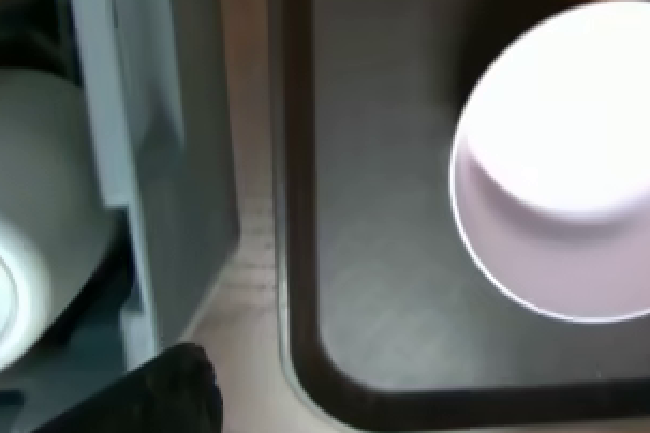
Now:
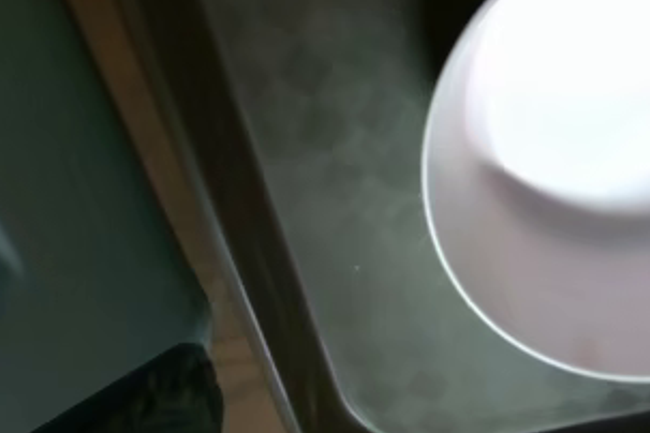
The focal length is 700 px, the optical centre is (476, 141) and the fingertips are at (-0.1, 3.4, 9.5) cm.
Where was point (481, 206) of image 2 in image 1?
[470, 189]
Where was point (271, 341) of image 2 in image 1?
[290, 275]
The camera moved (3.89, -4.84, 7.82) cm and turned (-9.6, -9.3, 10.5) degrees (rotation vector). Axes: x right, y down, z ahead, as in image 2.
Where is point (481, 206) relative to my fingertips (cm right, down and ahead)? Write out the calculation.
In image 1: (470, 189)
Lens distortion: small
With the camera's turn undone = (470, 189) rotated by (9.6, 9.3, -10.5) degrees = (582, 61)
Disparity in y = 61 − 206 = -145 px
Pixels from centre = 61 − 141 = -80 px
Depth = (focal length × move down − pixels from centre × move ahead) ÷ disparity = (700 × (-4.84) − (-80) × 7.82) ÷ (-145) = (-3388 − (-625.6)) ÷ (-145) = -2762.4 ÷ (-145) = 19.1 cm
Right of the camera = (x − centre x) × depth ÷ focal length = (481 − 476) × 19.1 ÷ 700 = 0.1 cm
Down from the camera = (y − centre y) × depth ÷ focal length = (206 − 141) × 19.1 ÷ 700 = 1.8 cm
From the fingertips = (right, down, depth) − fingertips = (0.1, 1.8, 19.1) − (-0.1, 3.4, 9.5) = (0.2, -1.6, 9.6) cm
Would closing now pinch that exact spot? no
